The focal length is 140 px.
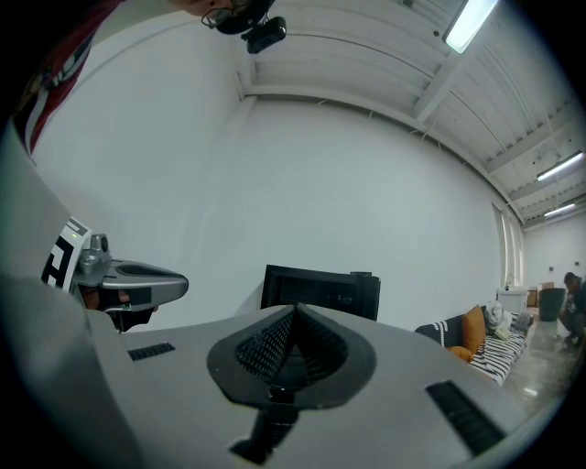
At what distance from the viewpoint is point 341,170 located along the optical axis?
1111 millimetres

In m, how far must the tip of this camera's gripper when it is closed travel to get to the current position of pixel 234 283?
0.920

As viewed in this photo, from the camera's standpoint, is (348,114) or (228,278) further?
(348,114)

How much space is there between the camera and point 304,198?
103.4 centimetres

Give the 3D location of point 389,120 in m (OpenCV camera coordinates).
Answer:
(1.293, -1.544, 1.351)

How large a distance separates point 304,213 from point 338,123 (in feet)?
3.874

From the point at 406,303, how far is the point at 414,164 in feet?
4.823

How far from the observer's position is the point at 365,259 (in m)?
0.944

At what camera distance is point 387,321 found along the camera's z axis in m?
0.830

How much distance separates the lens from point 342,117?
1287 mm

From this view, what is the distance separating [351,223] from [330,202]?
0.730 feet

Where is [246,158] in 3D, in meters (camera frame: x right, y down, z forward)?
(-0.422, -0.665, 1.096)

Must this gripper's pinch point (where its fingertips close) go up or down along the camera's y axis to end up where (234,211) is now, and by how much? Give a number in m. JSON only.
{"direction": "up", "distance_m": 0.222}

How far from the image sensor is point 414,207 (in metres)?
1.064

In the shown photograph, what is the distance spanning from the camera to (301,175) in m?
1.080

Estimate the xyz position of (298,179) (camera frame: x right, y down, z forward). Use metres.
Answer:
(0.026, -0.438, 1.070)

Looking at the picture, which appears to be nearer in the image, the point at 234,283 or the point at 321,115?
the point at 234,283

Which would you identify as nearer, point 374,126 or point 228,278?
point 228,278

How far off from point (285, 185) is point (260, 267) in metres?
0.647

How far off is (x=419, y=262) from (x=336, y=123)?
1620 mm

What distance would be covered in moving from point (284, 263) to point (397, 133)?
6.781 ft

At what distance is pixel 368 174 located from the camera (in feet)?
3.671

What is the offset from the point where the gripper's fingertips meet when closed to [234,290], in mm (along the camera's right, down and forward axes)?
(-404, 341, 763)

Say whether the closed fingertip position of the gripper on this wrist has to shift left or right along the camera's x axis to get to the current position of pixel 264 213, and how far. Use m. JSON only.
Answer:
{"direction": "left", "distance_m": 0.217}

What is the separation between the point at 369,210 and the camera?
103.6 centimetres
